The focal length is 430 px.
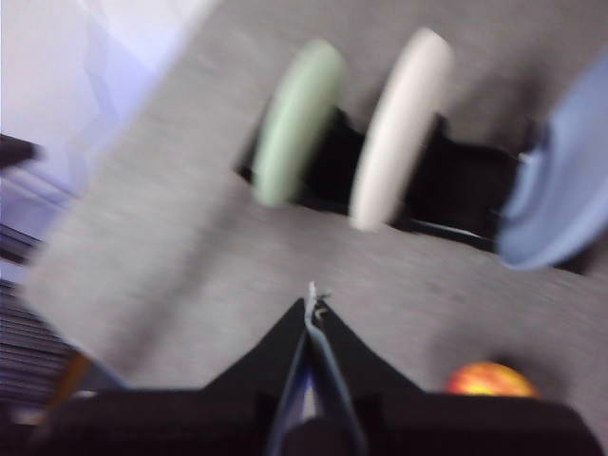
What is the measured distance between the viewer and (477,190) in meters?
0.464

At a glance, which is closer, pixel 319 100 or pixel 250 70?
pixel 319 100

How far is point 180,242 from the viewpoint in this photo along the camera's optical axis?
2.169 ft

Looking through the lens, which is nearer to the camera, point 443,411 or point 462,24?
point 443,411

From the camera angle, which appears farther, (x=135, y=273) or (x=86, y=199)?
(x=86, y=199)

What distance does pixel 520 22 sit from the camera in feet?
1.789

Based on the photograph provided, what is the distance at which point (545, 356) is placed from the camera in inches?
14.83

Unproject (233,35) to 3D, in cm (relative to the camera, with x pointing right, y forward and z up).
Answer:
(-15.7, 86.0, 38.2)

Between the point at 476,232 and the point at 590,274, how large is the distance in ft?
0.338

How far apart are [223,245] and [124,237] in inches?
8.71

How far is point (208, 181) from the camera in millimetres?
695

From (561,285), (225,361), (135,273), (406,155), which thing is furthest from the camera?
(135,273)

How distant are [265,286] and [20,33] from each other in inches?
36.59

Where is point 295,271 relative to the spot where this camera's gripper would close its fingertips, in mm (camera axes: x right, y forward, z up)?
(-20, 403, -30)

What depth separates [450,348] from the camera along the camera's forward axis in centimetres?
41.6

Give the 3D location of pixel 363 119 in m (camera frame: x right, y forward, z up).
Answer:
(0.072, 0.598, 0.150)

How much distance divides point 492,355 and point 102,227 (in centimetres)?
67.1

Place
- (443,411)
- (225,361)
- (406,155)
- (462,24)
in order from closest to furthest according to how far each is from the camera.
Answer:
(443,411) < (406,155) < (225,361) < (462,24)

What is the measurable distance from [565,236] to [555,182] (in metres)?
0.148

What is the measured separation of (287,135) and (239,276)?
0.765 feet

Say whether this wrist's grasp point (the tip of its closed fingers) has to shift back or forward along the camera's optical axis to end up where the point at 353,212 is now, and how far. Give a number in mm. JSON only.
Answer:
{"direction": "forward", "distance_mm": 250}

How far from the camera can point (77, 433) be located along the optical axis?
0.172ft

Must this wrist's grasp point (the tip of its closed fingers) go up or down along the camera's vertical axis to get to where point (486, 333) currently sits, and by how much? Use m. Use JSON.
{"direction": "down", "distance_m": 0.076}

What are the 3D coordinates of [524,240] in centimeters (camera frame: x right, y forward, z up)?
(19.6, 39.5, -1.3)

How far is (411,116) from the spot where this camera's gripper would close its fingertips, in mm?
249

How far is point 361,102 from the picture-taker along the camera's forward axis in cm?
61.4

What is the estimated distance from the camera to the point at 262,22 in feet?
2.724
